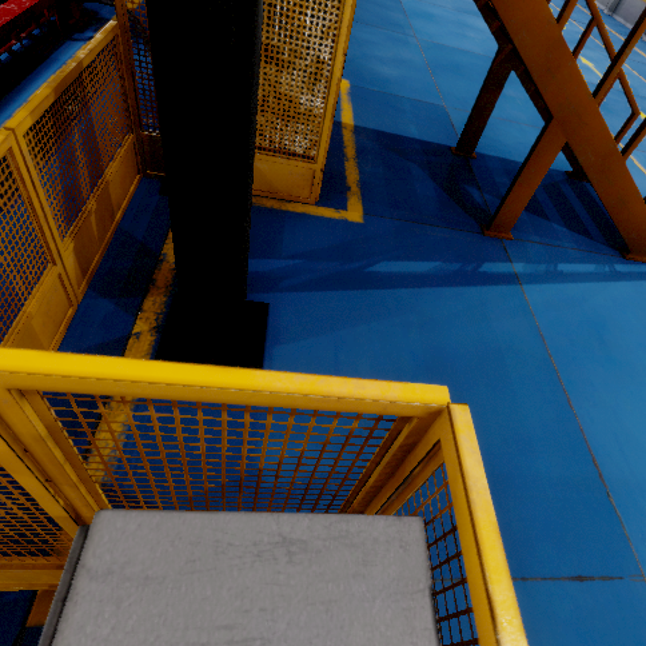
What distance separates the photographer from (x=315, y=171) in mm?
4936

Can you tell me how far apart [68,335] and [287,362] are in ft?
5.65

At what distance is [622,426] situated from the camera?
386cm

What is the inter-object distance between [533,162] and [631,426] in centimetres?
304

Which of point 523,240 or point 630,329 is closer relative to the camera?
point 630,329

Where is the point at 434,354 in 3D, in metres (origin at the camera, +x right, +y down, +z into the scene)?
(1.08, 0.30, 4.04)

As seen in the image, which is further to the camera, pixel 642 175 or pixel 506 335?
pixel 642 175

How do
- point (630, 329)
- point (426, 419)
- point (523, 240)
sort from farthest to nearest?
1. point (523, 240)
2. point (630, 329)
3. point (426, 419)

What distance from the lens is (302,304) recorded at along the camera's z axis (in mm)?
4160

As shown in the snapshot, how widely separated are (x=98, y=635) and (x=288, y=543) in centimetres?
30

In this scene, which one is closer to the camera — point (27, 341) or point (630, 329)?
point (27, 341)

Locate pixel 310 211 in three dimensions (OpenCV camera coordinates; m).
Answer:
(-0.14, -1.33, 5.16)

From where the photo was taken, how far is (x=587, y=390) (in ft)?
13.4

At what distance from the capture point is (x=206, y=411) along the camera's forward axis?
10.8 feet

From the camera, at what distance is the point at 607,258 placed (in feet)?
18.8

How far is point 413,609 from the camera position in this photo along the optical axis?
0.73 meters

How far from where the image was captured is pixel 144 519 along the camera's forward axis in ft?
2.48

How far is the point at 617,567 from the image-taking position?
300cm

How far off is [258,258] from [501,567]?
401 cm

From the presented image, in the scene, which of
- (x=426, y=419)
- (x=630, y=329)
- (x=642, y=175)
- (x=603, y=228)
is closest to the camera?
(x=426, y=419)

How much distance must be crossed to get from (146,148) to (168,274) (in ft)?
5.38

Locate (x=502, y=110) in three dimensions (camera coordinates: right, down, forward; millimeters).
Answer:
(3747, -4414, 8681)

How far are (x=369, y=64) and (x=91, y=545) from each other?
9973 millimetres
